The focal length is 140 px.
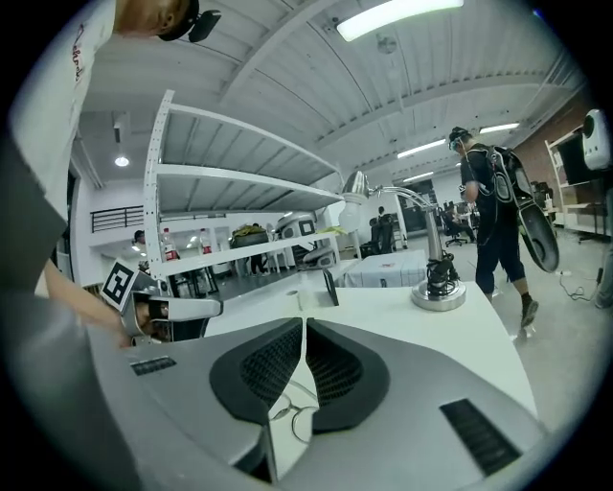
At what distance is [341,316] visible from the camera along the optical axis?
1.218ft

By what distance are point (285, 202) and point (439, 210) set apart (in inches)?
51.86

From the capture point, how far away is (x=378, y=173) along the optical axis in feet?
14.510

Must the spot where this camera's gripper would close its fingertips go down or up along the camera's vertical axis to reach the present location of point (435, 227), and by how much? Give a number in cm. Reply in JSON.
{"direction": "up", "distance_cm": 9.4}

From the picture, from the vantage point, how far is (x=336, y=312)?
1.326 feet

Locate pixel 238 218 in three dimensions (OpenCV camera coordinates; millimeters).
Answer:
(-2405, -909, 4663)

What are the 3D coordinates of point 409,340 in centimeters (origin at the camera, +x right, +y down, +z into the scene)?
(19.5, 18.5, 21.2)

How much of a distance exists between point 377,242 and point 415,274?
197.6cm

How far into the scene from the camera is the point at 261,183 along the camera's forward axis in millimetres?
826

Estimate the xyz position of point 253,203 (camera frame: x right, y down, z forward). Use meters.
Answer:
(-0.495, -0.371, 1.244)

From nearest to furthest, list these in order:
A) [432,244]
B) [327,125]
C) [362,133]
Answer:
[432,244]
[327,125]
[362,133]

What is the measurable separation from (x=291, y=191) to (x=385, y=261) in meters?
1.025

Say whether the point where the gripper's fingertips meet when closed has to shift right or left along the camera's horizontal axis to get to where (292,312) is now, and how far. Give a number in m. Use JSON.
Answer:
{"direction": "left", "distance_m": 0.045}

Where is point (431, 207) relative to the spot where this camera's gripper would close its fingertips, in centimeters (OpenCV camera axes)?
(30.3, -14.1, 17.1)

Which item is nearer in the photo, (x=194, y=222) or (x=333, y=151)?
(x=333, y=151)

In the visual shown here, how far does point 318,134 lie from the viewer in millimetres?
2300

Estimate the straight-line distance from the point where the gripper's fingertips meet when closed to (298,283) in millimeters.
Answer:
1130

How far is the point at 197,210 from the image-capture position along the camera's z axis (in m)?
0.961

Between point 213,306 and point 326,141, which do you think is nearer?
point 213,306

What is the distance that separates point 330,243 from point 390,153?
130.33 inches

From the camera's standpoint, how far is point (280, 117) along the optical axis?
1736 millimetres

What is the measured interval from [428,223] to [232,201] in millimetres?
1217

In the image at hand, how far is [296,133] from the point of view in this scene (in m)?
2.170

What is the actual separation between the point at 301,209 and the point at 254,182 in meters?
1.125

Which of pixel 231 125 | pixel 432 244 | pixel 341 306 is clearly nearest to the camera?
pixel 432 244

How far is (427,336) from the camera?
0.202 metres

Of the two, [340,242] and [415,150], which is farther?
[340,242]
